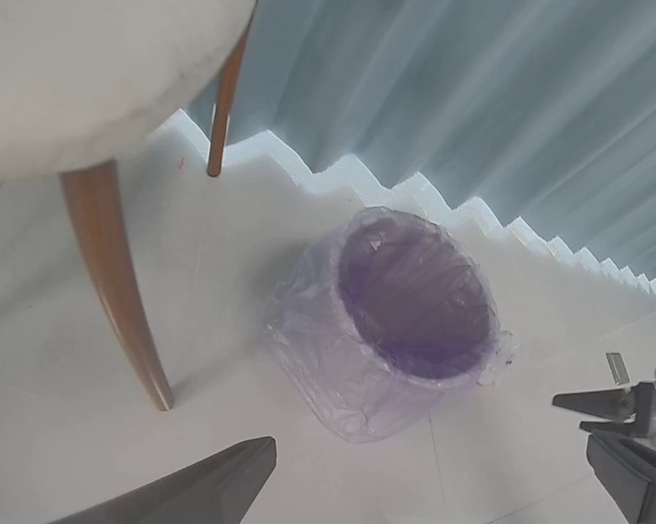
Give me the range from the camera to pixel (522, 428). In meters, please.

0.592 m

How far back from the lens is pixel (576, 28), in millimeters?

449 mm

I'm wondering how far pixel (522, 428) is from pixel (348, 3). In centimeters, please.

89.2 cm

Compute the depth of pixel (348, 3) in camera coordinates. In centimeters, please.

48.5 cm

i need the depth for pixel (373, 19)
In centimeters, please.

46.8 cm

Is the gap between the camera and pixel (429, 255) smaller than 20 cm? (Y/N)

N

